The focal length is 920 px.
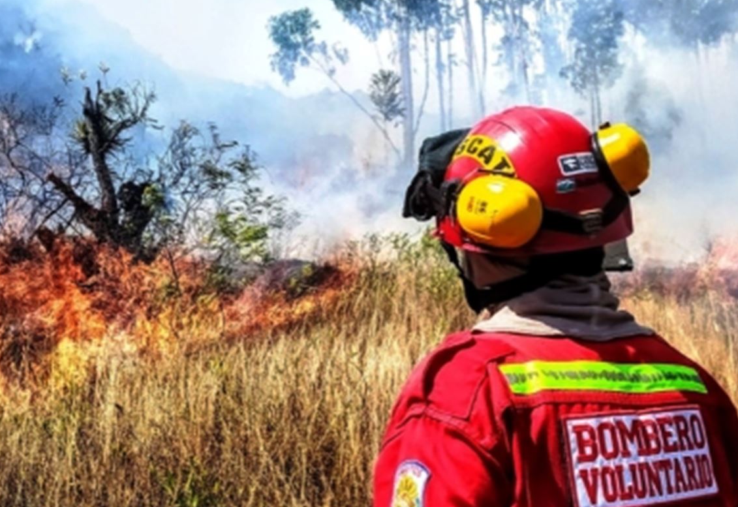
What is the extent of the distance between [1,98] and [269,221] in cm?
290

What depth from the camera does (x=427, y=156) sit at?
1742 millimetres

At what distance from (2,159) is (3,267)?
113 centimetres

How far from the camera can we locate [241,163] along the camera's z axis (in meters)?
8.08

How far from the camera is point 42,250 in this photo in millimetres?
7687

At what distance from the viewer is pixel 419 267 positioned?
25.7 feet

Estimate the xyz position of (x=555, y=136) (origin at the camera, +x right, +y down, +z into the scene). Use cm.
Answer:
(31, -19, 153)

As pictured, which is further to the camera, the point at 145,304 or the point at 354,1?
the point at 354,1

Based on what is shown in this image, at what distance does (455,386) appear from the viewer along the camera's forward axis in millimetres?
1313

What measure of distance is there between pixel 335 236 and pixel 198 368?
735cm

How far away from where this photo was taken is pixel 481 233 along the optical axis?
147cm

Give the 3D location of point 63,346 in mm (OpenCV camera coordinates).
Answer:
(-2054, 623, 6210)

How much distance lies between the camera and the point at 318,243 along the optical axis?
10.4 metres

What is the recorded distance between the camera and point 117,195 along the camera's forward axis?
800cm

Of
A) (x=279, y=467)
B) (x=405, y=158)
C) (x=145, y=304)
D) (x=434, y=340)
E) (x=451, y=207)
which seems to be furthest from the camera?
(x=405, y=158)

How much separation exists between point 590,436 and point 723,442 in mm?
393

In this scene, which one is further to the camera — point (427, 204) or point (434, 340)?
point (434, 340)

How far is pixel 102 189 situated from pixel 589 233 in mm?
7026

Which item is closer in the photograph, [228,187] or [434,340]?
[434,340]

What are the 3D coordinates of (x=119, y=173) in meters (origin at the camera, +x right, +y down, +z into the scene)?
(-2.22, -0.71, 8.17)

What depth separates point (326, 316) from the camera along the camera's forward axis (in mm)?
7197

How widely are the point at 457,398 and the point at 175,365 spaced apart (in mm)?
3882

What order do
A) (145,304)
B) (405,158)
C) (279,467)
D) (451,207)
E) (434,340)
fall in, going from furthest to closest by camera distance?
(405,158)
(145,304)
(434,340)
(279,467)
(451,207)
